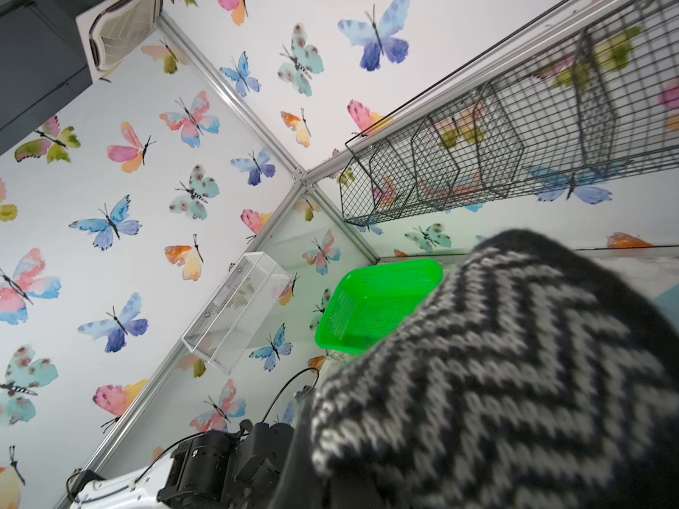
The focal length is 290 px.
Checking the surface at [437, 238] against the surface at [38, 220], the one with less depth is the surface at [38, 220].
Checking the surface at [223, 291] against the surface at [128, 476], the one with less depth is the surface at [128, 476].
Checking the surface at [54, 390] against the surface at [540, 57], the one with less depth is the surface at [540, 57].
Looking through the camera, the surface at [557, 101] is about 45.1 centimeters away.
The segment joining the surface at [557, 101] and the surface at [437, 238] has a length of 44.2 centimeters.
